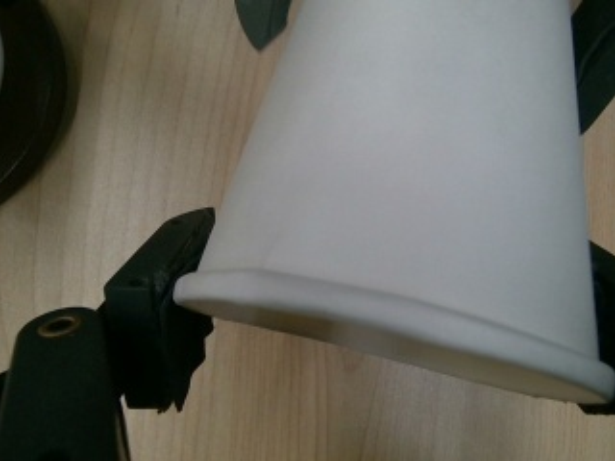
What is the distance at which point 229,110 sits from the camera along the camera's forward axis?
0.16m

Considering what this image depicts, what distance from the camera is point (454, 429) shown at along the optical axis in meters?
0.16

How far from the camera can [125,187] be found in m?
0.15

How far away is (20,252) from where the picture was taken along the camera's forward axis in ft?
0.48

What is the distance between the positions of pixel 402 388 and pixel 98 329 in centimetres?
12.4

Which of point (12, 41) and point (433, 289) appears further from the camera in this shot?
point (12, 41)

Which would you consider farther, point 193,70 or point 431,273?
point 193,70

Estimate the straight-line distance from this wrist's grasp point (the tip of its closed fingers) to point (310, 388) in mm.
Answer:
72

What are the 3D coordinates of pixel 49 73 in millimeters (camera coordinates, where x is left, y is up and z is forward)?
(88, 53, 142)

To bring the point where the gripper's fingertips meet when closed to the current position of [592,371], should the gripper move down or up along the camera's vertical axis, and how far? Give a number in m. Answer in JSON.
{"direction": "down", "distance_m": 0.017}

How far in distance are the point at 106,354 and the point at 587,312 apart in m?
0.07

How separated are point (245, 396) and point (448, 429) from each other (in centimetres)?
7.9

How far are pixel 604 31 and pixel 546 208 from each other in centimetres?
4.9

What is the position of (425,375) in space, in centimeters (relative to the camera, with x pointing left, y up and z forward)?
(-4.6, -5.6, 16.0)

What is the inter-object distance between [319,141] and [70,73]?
135mm

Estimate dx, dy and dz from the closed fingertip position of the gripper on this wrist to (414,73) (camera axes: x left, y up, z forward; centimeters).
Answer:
(-0.4, 2.5, -4.9)

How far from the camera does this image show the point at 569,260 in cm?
5.9

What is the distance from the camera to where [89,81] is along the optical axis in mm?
154

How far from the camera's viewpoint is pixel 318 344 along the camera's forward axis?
6.14 inches

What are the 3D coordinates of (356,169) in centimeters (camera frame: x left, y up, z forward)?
(-0.7, 0.8, 5.8)

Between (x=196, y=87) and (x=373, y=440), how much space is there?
0.15 meters

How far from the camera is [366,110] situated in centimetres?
6.1

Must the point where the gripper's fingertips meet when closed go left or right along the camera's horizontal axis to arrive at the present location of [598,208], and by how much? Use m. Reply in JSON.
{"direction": "right", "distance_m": 0.112}

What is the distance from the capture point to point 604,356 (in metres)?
0.07
